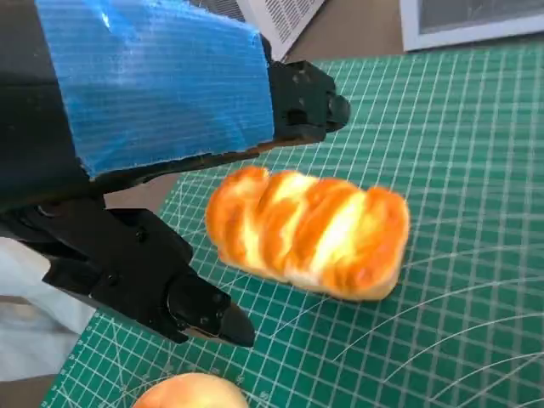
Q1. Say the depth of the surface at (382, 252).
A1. 0.145m.

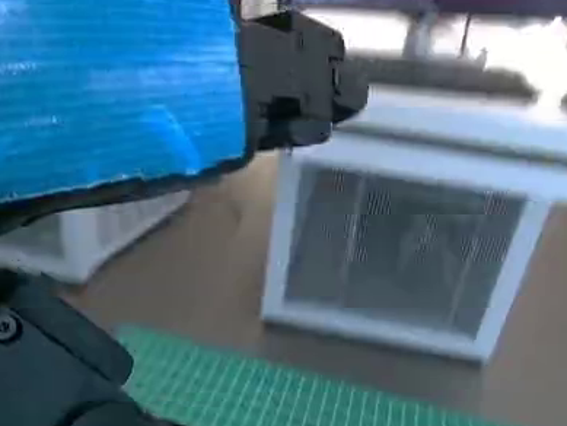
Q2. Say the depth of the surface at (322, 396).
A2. 0.413m.

